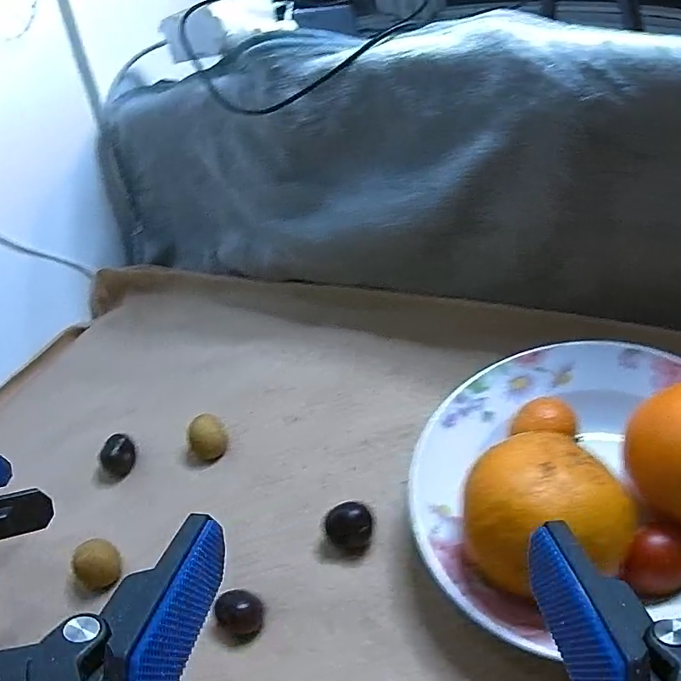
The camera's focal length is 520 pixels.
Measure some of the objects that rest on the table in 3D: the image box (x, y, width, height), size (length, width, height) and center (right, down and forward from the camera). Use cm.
- black olive: [324, 501, 50, 53]; [2.1, 1.6, 1.7]; [0.4, 8.9, 23.4] cm

